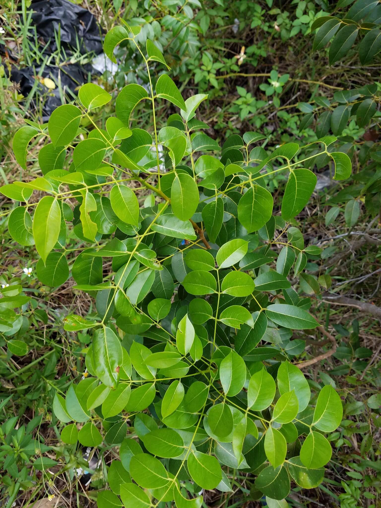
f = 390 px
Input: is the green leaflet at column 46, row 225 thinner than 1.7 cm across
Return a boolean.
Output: False
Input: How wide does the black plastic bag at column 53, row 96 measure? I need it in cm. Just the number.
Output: 26.6
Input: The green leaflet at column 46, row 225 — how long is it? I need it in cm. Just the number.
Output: 7.7
